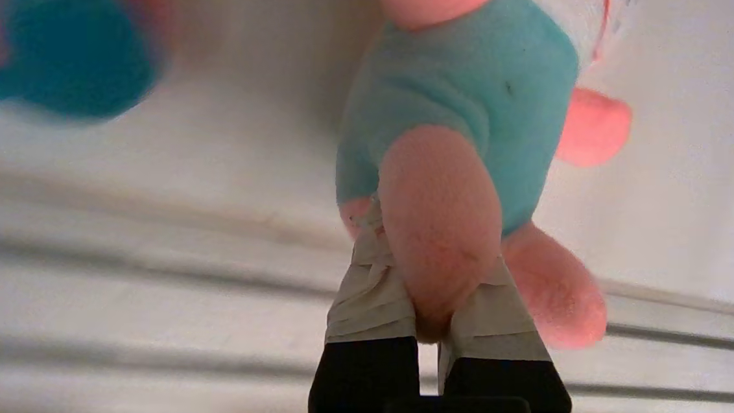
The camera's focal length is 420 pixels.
Which one's further back, the spot at (610, 400) or the spot at (347, 14)? Tell me briefly. the spot at (610, 400)
Which one's further back, the spot at (683, 26) or the spot at (709, 341)? Tell me briefly. the spot at (709, 341)
Which one's further back, the spot at (89, 209) or the spot at (481, 50)? Tell me briefly. the spot at (89, 209)
Any idea how far the spot at (39, 277) is from the spot at (481, 50)? Tell me briefly. Around 21.1 cm, point to point.
